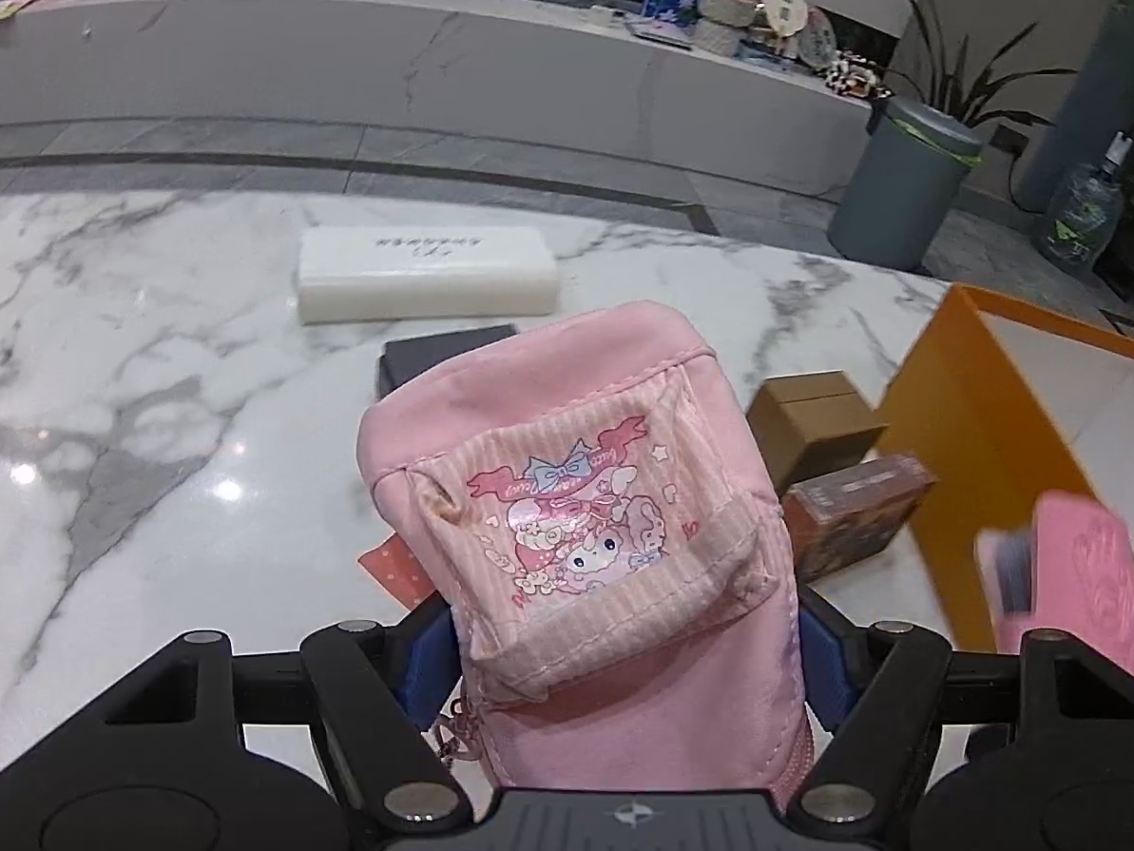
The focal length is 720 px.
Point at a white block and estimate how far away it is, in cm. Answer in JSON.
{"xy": [353, 272], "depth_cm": 37.2}
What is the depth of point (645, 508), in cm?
13.3
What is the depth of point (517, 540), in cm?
12.9
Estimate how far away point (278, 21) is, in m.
1.204
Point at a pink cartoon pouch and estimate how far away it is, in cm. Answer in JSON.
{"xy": [574, 478], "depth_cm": 13.5}
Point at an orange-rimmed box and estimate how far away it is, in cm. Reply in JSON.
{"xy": [1018, 401], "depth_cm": 31.0}
